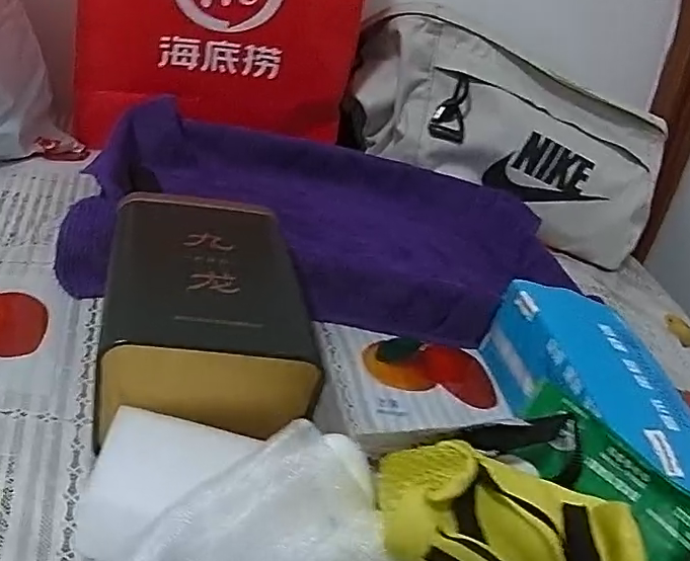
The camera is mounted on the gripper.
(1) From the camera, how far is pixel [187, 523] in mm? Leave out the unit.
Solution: 167
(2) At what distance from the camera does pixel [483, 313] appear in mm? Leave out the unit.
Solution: 369
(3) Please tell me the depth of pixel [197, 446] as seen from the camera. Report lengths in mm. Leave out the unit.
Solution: 193
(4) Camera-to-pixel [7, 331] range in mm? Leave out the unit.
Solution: 265
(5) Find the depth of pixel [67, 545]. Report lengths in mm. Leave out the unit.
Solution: 182
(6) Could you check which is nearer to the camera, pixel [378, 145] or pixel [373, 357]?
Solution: pixel [373, 357]
